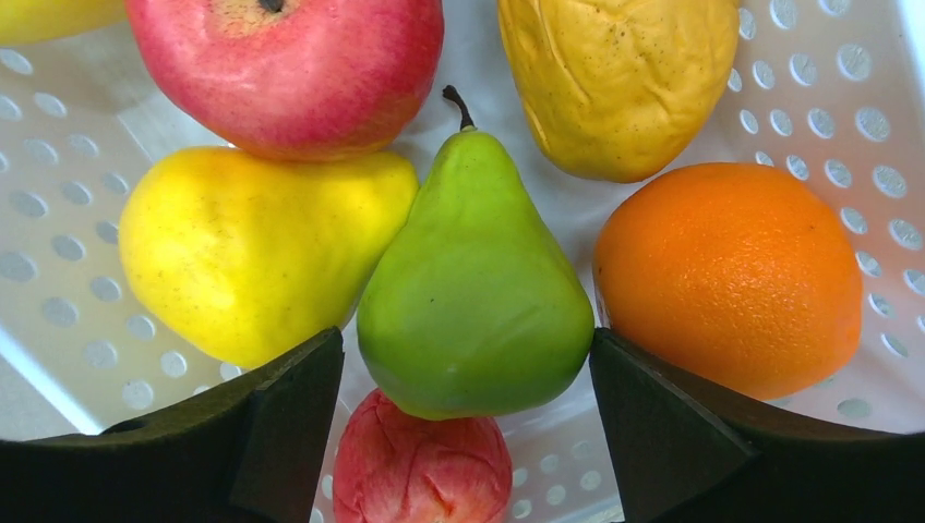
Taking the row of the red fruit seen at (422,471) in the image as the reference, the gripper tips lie above it.
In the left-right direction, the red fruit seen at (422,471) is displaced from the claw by 0.013m to the left.
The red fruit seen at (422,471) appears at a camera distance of 0.146m.
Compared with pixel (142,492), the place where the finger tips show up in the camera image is higher.
